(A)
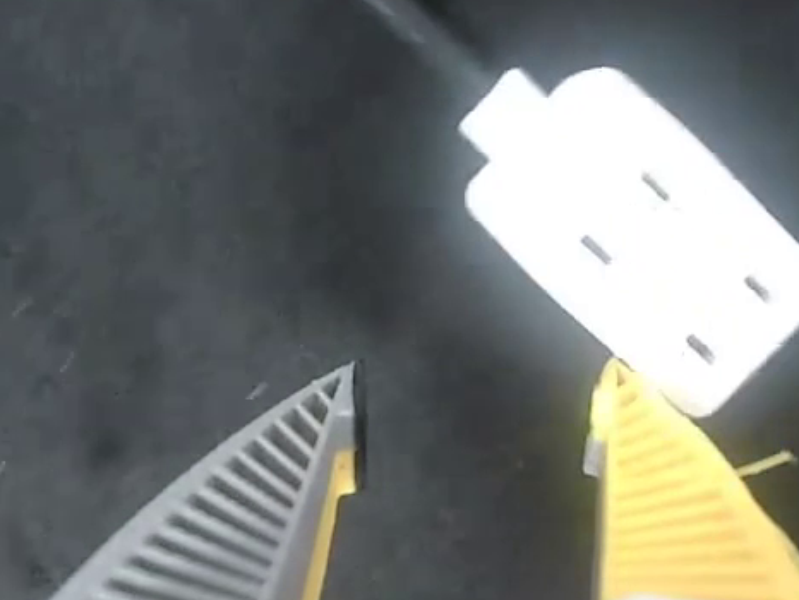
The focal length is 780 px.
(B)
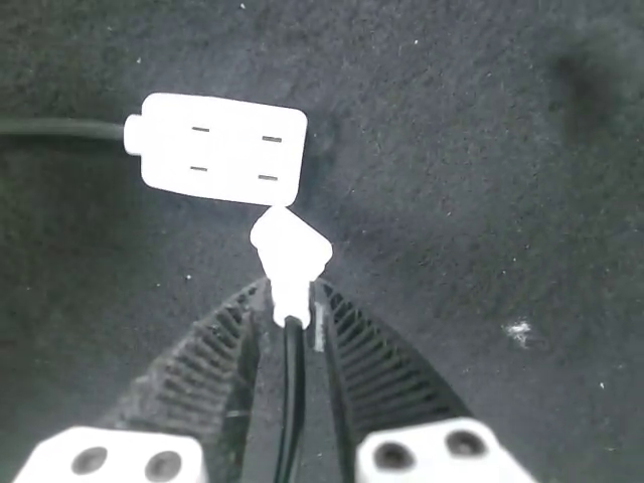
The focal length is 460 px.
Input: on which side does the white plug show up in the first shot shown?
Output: right
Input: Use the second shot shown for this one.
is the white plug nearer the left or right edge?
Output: left
